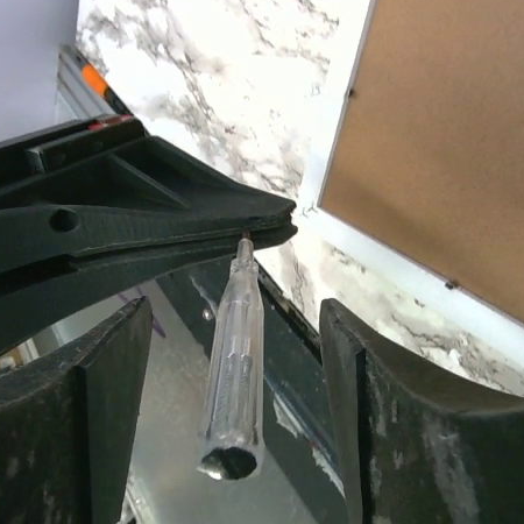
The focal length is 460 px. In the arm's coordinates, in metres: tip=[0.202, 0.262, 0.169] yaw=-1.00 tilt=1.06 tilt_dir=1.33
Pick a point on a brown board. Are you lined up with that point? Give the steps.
Brown board: at (476, 162)
Going straight down, the gripper lands at: (448, 252)
Gap right in the picture ≈ 0.012 m
Gap up in the picture ≈ 0.045 m
Picture right, in the arm's axes = (cos(yaw), sin(yaw)) = (cos(-1.00), sin(-1.00)) = (0.540, -0.841)
Picture up, in the arm's axes = (-sin(yaw), cos(yaw)) = (0.841, 0.540)
Move = gap right × picture right + gap up × picture up = 0.012 × (0.540, -0.841) + 0.045 × (0.841, 0.540) = (0.044, 0.014) m
Target = tip + move = (0.202, 0.262) + (0.044, 0.014) = (0.246, 0.276) m
Length of the move = √(0.044² + 0.014²) = 0.046 m
Lined up (within 0.02 m)? 0.046 ≥ 0.02, so no
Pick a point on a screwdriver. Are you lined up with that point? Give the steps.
Screwdriver: at (233, 465)
Going straight down, the gripper lands at: (448, 252)
Gap right in the picture ≈ 0.047 m (measured parallel to the ground, though from here the point appears left of the landing spot)
Gap up in the picture ≈ -0.015 m
Picture right, in the arm's axes = (cos(yaw), sin(yaw)) = (cos(-1.00), sin(-1.00)) = (0.540, -0.841)
Picture up, in the arm's axes = (-sin(yaw), cos(yaw)) = (0.841, 0.540)
Move = gap right × picture right + gap up × picture up = 0.047 × (0.540, -0.841) + (-0.015) × (0.841, 0.540) = (0.013, -0.048) m
Target = tip + move = (0.202, 0.262) + (0.013, -0.048) = (0.215, 0.214) m
Length of the move = √(0.013² + (-0.048)²) = 0.050 m
Lined up (within 0.02 m)? 0.050 ≥ 0.02, so no
